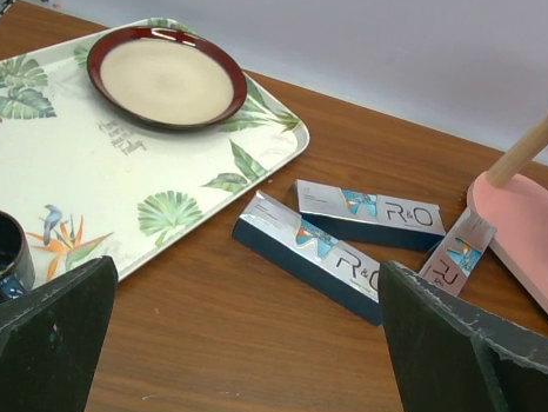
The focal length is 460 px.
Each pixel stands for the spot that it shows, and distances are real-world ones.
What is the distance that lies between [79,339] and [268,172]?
0.442 meters

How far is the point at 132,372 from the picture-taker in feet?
1.271

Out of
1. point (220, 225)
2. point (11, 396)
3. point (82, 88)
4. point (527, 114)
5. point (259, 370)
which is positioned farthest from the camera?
point (527, 114)

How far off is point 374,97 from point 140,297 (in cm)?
50.2

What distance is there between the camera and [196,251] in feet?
1.561

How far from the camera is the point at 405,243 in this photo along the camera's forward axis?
555 millimetres

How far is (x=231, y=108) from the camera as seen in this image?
588 millimetres

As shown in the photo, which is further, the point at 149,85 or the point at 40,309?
the point at 149,85

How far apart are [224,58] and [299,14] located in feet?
0.417

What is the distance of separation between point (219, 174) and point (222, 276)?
5.09 inches

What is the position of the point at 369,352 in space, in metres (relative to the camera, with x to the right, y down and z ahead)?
(0.097, 0.149, 0.469)

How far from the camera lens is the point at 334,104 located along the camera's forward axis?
2.306 feet

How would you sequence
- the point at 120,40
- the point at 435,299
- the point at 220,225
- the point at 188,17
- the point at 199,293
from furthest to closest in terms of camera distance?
the point at 188,17
the point at 120,40
the point at 220,225
the point at 199,293
the point at 435,299

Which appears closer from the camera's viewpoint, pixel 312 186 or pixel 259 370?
pixel 259 370

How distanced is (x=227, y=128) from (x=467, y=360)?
1.730 ft

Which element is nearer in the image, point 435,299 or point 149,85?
point 435,299

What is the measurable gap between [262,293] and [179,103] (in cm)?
26.7

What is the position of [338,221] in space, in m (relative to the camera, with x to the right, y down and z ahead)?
(0.072, 0.018, 0.517)

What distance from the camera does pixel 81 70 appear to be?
0.571 meters

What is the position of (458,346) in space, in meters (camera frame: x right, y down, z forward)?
(0.036, 0.028, 0.090)

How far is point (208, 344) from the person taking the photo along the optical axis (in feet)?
1.386

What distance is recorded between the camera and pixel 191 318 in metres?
0.432

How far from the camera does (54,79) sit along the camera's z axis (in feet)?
1.802
